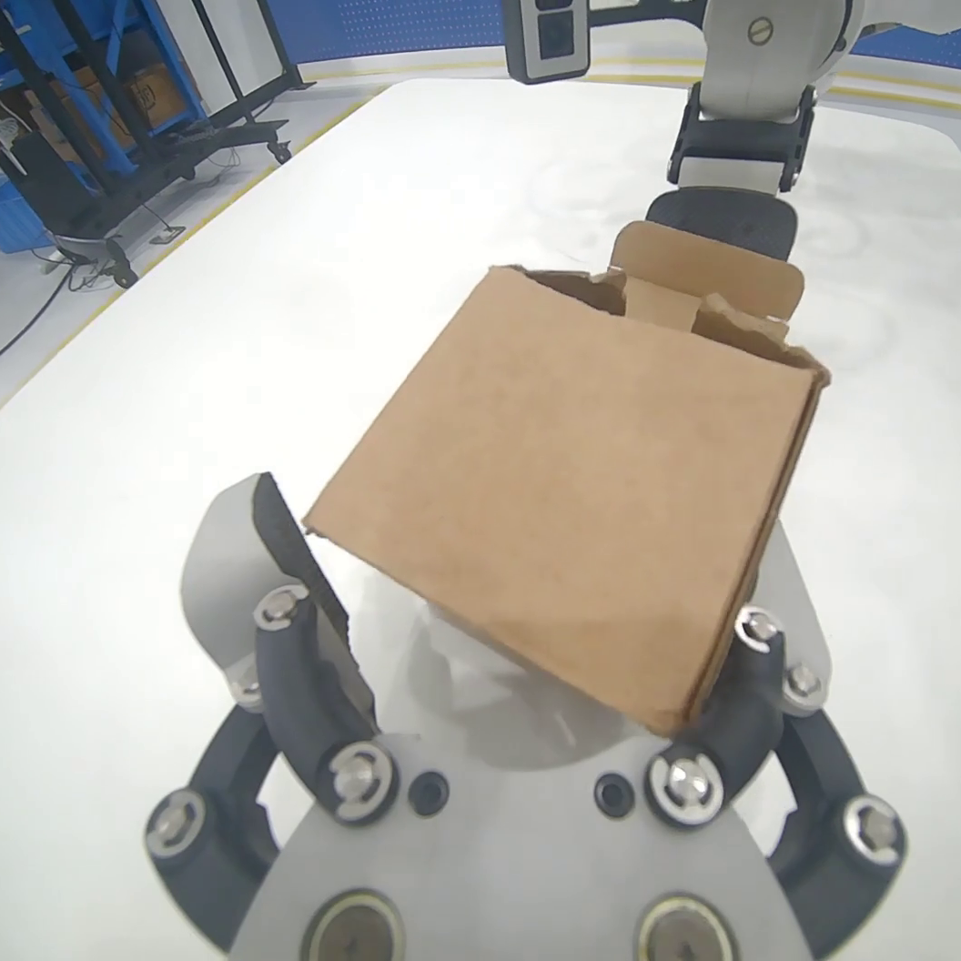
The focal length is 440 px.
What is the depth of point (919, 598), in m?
0.149
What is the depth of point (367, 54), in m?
2.438
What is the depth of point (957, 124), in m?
1.705
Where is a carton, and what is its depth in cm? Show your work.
Position in the image: (569, 492)
Endpoints: (410, 373), (757, 561)
Size in the image = sqrt((757 - 410)^2 + (561 - 373)^2) = 395 px
Actual size: about 8.7 cm
Depth = focal length * actual size / size in the image = 440 * 8.7 / 395 = 9.7 cm
